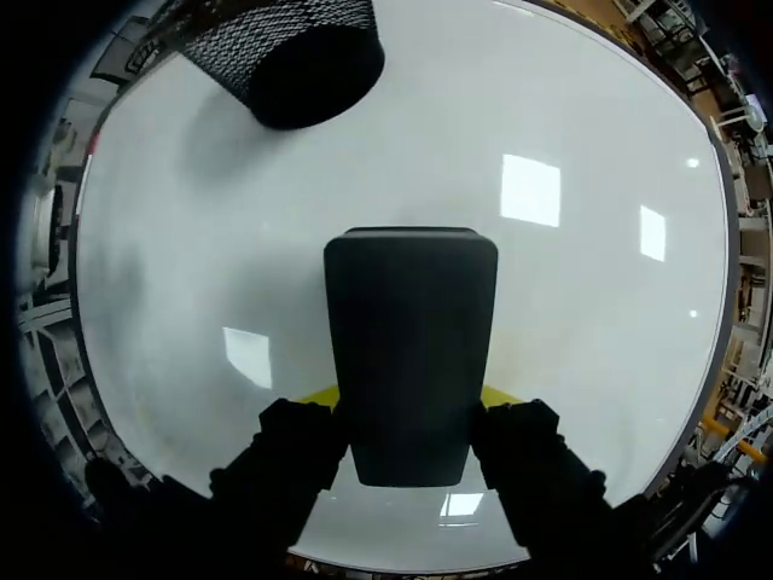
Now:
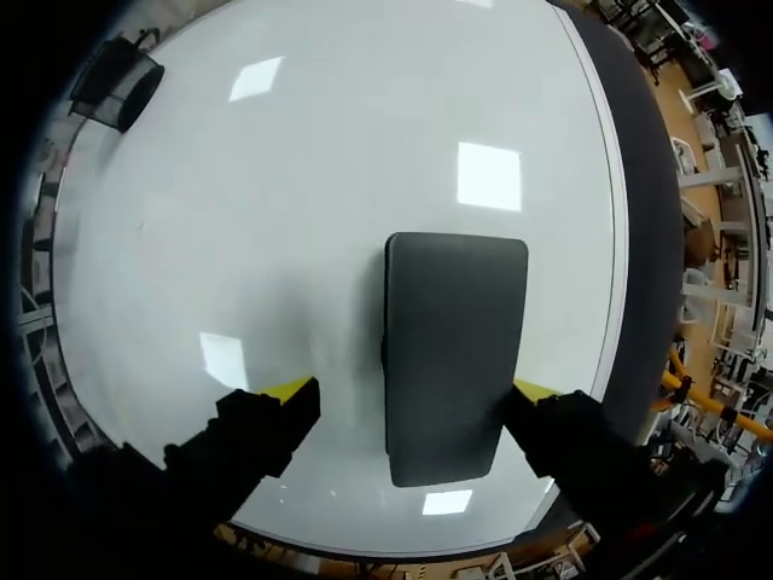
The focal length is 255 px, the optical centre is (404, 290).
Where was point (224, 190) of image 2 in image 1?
[607, 342]
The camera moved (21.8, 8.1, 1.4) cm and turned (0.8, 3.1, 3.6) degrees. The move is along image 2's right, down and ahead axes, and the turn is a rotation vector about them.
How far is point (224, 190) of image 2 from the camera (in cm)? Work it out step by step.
In image 1: (607, 342)
Lens distortion: too large to triangulate
Depth ~ 10.7 cm
